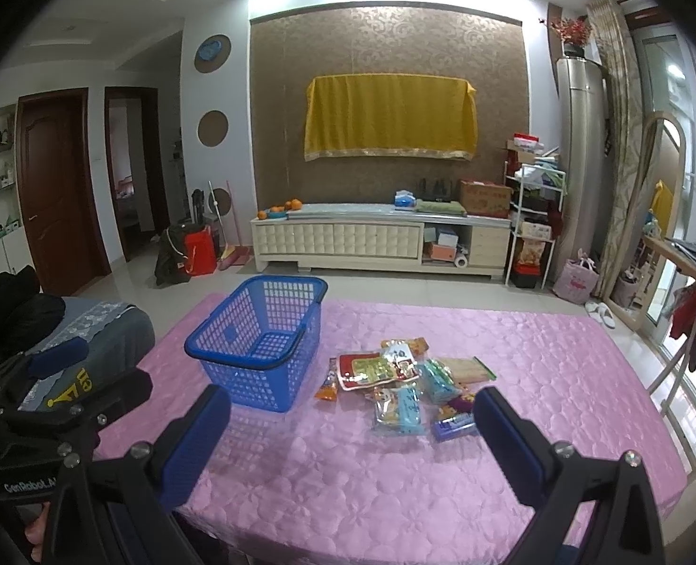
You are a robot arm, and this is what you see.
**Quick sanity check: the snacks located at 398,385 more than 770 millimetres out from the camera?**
no

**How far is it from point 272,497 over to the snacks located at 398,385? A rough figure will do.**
The distance is about 257 millimetres.

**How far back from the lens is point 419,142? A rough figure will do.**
I'd estimate 1681 millimetres.

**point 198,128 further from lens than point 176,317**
yes

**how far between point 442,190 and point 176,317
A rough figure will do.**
My estimate is 1849 millimetres.

